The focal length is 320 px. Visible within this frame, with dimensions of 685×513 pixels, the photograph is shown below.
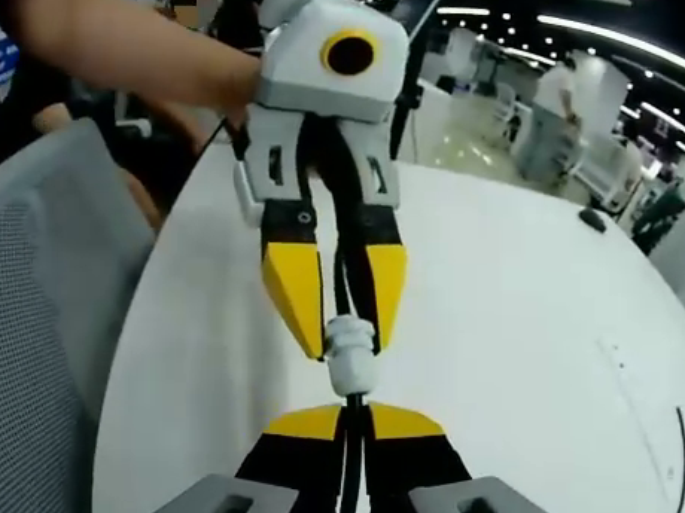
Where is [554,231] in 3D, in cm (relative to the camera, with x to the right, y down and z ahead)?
(45.9, -5.3, 57.0)

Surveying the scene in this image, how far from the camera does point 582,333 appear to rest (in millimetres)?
343

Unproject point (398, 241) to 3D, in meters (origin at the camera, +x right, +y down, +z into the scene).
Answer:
(0.027, -0.007, 0.151)

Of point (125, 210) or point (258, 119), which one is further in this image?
point (125, 210)

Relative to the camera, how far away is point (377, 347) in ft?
0.425

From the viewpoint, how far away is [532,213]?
609 mm

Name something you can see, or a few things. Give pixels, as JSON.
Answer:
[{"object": "thin black cable", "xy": [353, 472]}]

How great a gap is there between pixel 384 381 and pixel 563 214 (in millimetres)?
705

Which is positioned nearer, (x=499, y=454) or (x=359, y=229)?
(x=359, y=229)

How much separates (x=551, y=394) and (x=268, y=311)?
31.2 cm

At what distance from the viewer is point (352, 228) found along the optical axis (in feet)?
0.497

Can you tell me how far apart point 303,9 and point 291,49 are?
2.2cm

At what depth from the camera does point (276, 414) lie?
0.214 metres

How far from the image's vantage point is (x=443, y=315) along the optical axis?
0.326m

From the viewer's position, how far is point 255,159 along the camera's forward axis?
0.142 metres

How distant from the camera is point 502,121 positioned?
4.133 metres

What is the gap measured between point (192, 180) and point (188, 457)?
38.7 cm

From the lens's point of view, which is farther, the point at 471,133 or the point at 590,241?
the point at 471,133
